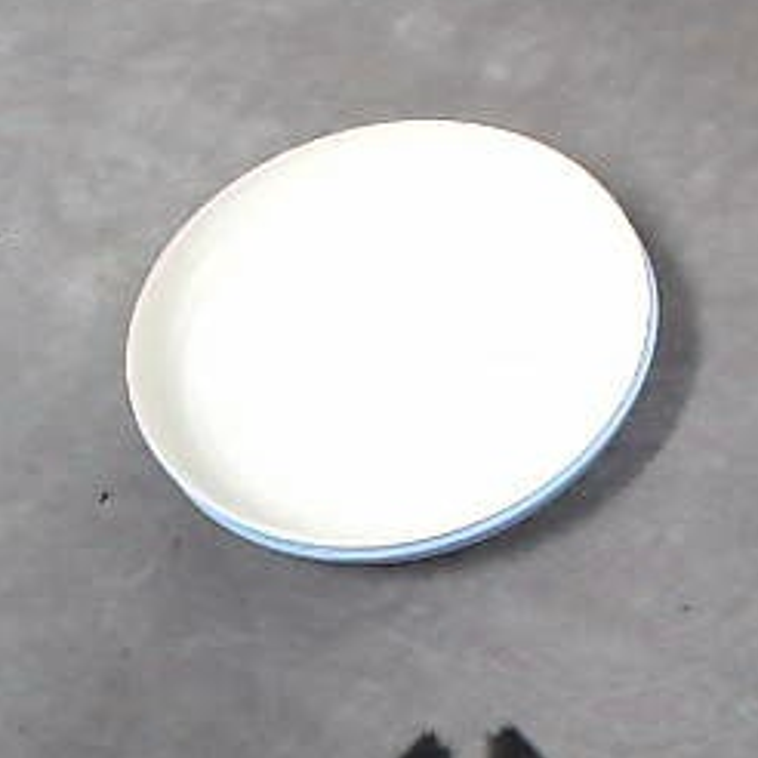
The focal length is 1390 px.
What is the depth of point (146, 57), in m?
0.709
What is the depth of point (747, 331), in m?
0.522
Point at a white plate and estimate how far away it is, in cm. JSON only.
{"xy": [392, 340], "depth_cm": 54.4}
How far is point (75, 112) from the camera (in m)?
0.695
